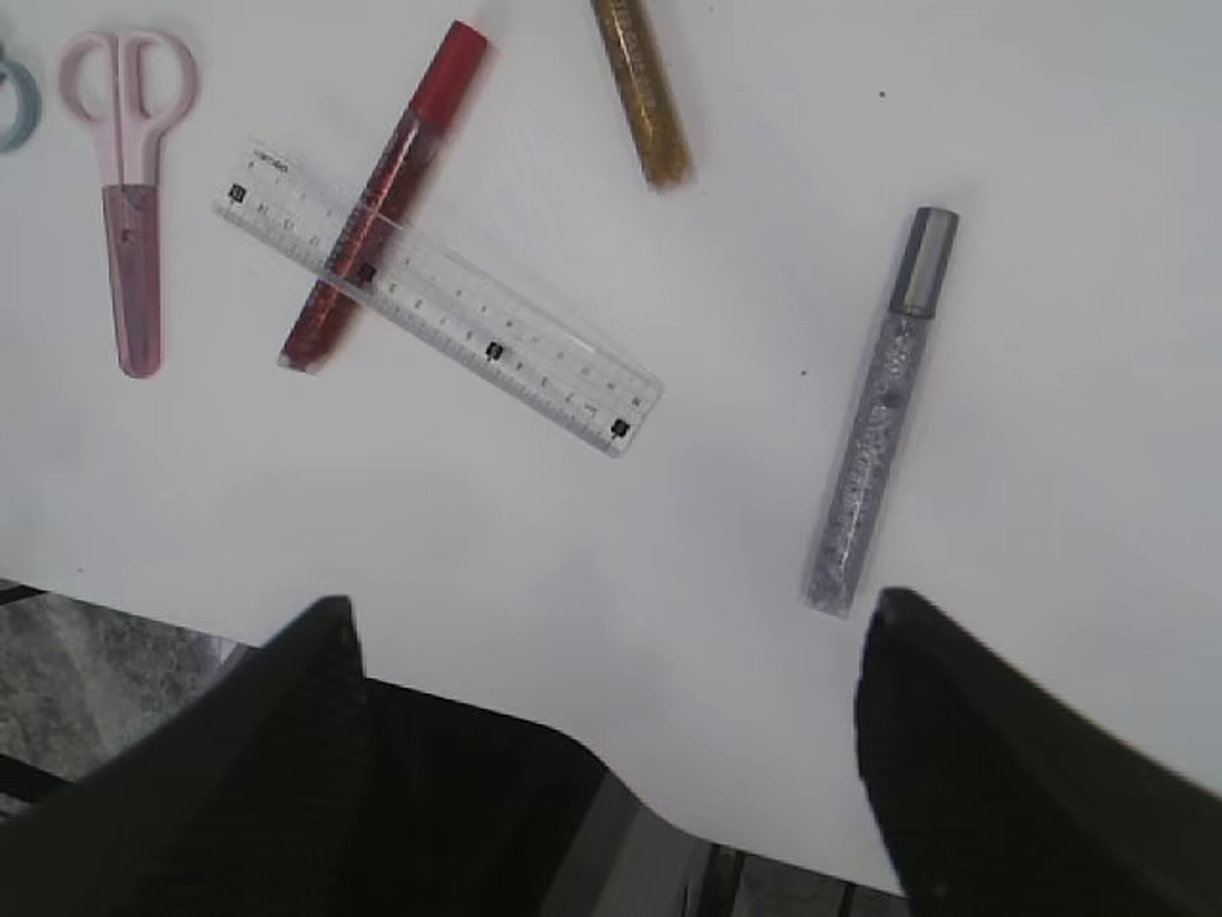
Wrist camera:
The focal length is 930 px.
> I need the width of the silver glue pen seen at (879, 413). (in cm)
roughly 1.4 cm
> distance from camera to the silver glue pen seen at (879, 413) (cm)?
roughly 28.8 cm
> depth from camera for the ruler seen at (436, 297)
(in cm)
roughly 31.5 cm
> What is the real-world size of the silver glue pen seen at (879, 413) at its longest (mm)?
roughly 127 mm
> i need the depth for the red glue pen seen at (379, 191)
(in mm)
roughly 312 mm
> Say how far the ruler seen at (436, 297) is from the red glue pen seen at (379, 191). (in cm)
roughly 3.9 cm
